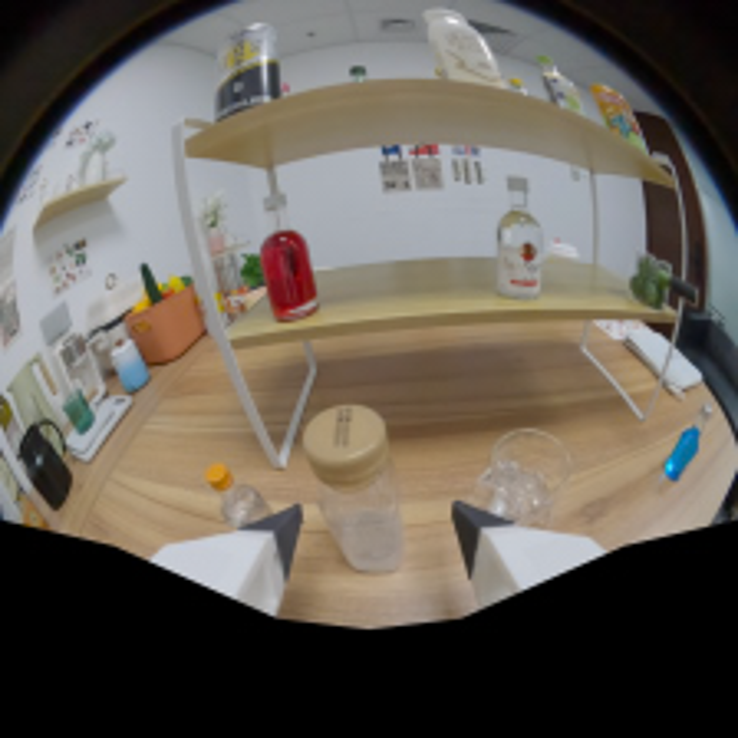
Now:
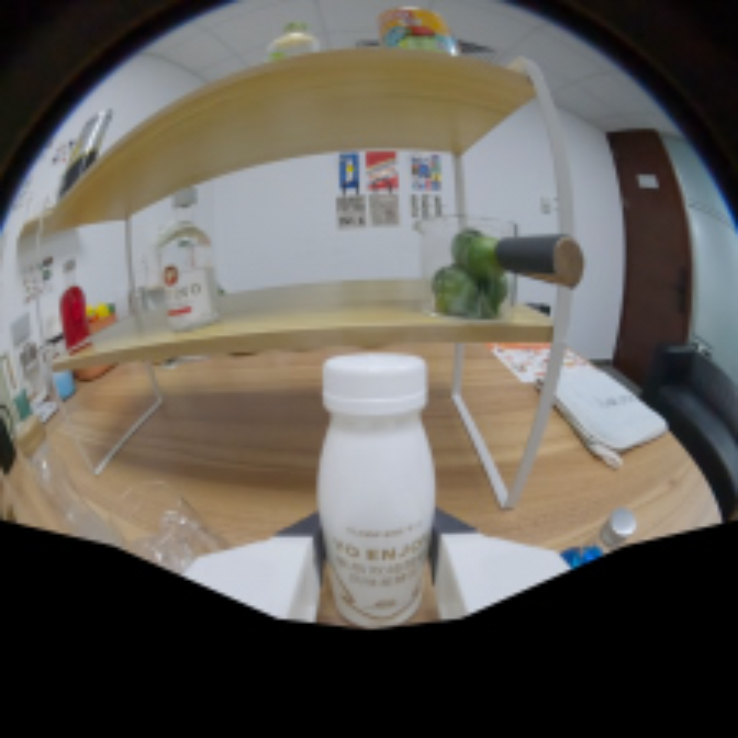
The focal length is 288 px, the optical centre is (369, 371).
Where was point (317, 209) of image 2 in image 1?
[361, 174]
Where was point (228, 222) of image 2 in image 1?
[267, 191]
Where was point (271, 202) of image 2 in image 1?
[312, 169]
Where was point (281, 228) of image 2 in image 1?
[325, 194]
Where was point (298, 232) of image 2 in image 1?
[342, 197]
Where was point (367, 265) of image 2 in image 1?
[414, 227]
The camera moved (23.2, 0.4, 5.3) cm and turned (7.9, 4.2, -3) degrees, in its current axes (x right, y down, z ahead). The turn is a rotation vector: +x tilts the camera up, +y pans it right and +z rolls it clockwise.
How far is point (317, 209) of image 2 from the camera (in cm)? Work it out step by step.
In image 1: (361, 174)
Lens distortion: too large to triangulate
Estimated depth ~ 169.4 cm
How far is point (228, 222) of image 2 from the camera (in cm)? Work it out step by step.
In image 1: (267, 191)
Lens distortion: too large to triangulate
Estimated depth ~ 169.7 cm
